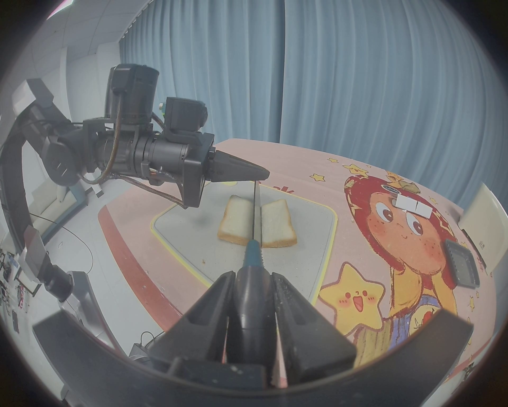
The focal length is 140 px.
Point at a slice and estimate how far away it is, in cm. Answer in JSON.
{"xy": [277, 232], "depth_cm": 17.1}
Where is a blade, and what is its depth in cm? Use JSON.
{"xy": [256, 214], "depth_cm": 19.5}
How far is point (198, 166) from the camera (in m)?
0.102
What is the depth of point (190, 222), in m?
0.200
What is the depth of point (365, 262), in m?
0.141
